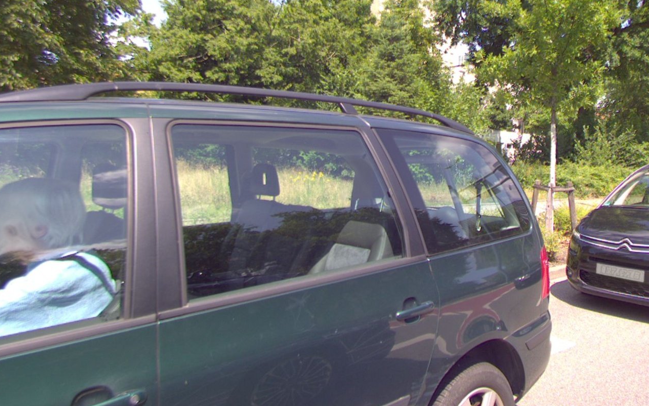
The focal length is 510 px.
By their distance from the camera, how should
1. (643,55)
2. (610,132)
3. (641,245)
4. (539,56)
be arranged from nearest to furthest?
1. (641,245)
2. (539,56)
3. (643,55)
4. (610,132)

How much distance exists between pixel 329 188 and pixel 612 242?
4.11 m

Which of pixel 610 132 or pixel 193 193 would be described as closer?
pixel 193 193

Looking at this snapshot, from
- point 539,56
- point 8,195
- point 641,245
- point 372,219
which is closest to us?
point 8,195

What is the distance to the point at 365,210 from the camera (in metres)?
3.72

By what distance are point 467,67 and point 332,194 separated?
7414mm

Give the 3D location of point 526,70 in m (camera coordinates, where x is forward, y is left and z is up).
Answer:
(8.23, -3.44, 2.16)

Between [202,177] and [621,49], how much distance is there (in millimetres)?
25741

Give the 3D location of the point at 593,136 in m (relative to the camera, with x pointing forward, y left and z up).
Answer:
(23.82, -13.37, 3.14)

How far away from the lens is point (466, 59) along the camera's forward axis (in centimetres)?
883

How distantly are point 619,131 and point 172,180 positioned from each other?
87.6 feet

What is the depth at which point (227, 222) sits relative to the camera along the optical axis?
3.23m

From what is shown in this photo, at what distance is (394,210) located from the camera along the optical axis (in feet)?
11.9

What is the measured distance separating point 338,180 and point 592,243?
174 inches

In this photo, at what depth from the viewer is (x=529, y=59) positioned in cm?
827

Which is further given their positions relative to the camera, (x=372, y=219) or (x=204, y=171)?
(x=372, y=219)

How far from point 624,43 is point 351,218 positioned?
926 inches

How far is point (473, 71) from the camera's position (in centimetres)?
871

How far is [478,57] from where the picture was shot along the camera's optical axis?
8.22m

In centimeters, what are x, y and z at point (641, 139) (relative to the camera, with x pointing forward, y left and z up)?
(2420, -1611, 305)

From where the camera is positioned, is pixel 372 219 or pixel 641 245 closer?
pixel 372 219

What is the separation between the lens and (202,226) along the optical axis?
3153mm

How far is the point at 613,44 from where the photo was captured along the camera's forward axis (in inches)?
861
